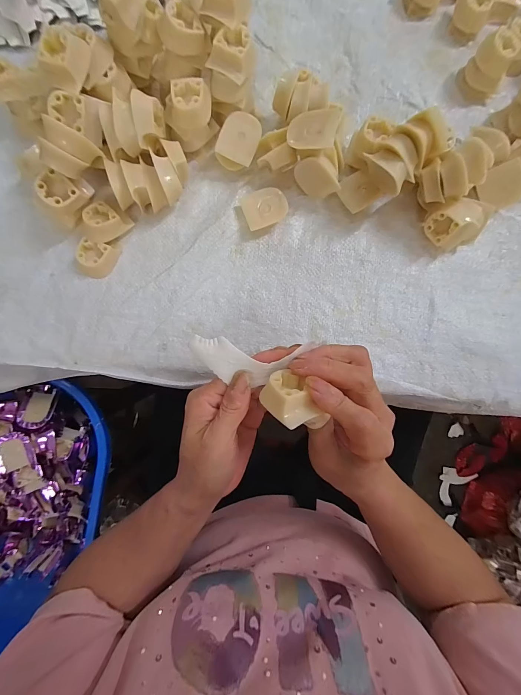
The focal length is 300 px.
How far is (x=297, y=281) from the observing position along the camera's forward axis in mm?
329

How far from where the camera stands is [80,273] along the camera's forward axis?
0.316 m

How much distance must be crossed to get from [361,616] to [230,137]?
434 millimetres

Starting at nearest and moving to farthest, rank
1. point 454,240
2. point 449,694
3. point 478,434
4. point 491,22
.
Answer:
point 449,694 → point 454,240 → point 491,22 → point 478,434

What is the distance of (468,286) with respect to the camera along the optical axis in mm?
335

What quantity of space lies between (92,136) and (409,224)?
13.24 inches

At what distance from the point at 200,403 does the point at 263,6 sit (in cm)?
47.1

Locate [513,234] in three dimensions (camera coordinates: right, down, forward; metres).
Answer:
(0.288, -0.129, 0.338)

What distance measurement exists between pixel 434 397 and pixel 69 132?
43.2 centimetres

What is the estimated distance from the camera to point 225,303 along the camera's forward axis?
1.056 ft

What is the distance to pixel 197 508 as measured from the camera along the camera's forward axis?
0.232 meters

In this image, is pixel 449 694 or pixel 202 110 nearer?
pixel 449 694

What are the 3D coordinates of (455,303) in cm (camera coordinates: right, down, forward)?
(21.7, -4.9, 33.1)

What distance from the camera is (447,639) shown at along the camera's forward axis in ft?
0.780

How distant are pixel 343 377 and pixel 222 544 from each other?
224 mm

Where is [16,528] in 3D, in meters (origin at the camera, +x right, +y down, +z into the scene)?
(-0.417, 0.310, 0.509)

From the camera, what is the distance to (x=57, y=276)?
1.044ft

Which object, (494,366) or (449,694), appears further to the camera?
(494,366)

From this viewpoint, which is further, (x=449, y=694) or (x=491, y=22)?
(x=491, y=22)

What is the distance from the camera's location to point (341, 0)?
1.167 ft

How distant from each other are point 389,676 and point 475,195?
43.6cm

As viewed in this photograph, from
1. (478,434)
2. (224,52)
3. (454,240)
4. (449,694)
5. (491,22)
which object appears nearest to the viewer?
(449,694)

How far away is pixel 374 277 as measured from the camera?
1.088 ft
